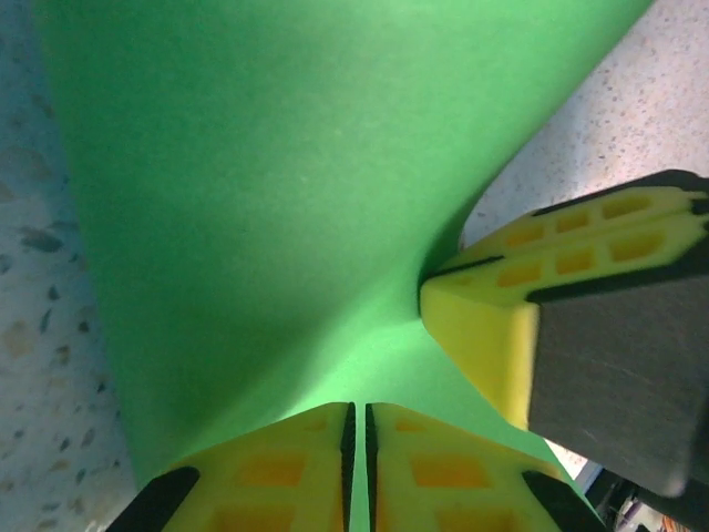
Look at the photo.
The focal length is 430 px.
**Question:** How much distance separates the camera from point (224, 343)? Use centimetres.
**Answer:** 7.9 cm.

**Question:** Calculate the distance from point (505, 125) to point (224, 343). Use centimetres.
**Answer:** 9.8 cm.

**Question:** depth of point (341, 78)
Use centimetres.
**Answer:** 7.9 cm.

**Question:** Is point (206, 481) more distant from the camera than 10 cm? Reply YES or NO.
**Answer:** NO.

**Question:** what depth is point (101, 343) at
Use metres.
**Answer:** 0.069 m.

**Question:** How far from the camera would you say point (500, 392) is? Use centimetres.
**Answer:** 10.0 cm.

